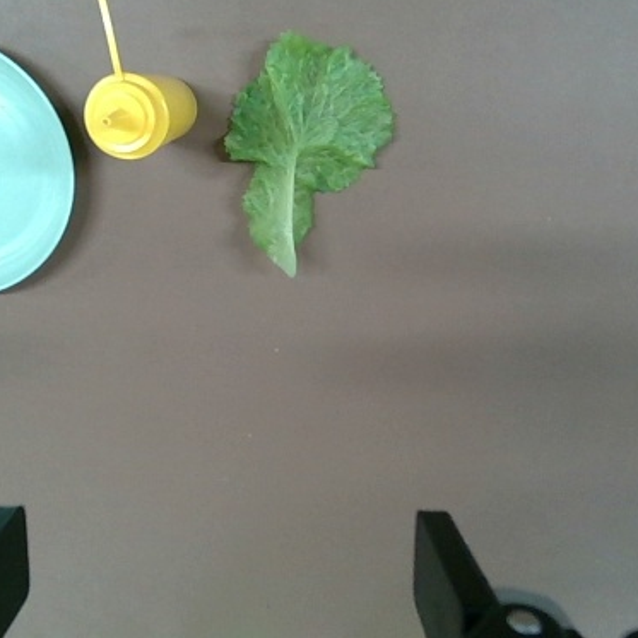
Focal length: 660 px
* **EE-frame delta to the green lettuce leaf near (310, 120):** Right by 1.7 inches, up by 5.6 inches, forward by 13.5 inches.
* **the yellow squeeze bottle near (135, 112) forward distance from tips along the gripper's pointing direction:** 8.3 inches.
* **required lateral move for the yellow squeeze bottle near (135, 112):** Left.
